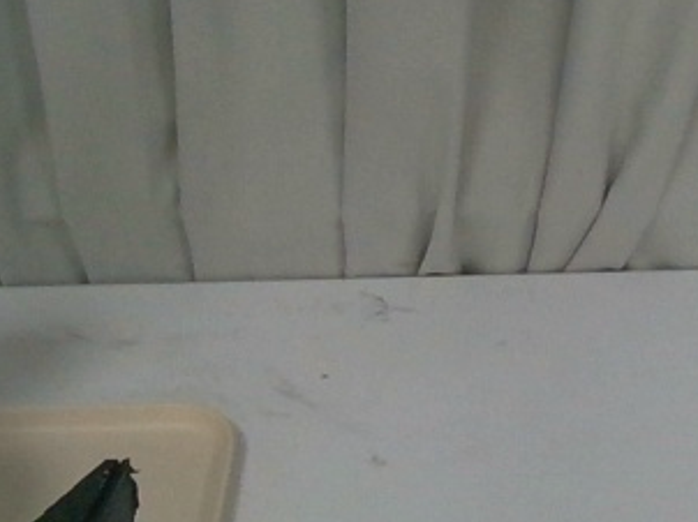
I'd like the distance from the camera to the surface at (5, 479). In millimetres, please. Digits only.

480

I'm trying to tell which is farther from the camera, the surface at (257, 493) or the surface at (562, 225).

surface at (562, 225)

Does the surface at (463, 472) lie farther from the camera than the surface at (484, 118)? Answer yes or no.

No.

